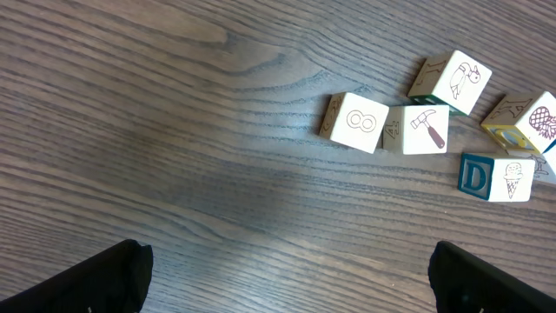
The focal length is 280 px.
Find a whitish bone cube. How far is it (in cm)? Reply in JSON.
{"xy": [495, 174], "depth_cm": 18.8}
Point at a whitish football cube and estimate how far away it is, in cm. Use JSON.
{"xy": [356, 114], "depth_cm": 17.0}
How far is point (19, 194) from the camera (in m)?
0.184
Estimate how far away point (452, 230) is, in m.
0.224
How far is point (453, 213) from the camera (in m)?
0.222
